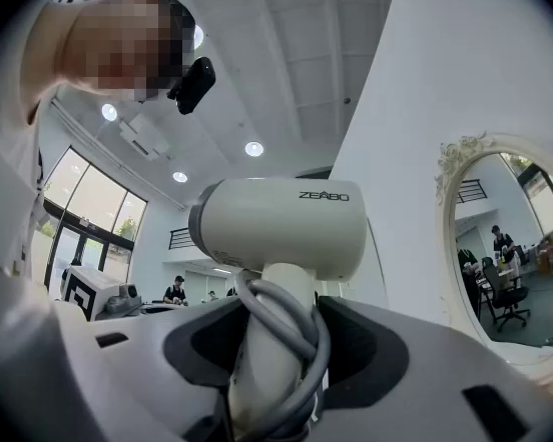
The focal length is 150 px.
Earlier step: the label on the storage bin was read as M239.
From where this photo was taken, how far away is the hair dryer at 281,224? roughly 0.10 meters
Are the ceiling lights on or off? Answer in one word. On
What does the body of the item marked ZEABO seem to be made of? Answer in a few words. Plastic
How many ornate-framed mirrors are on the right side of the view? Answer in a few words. Just one
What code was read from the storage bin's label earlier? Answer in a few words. M239
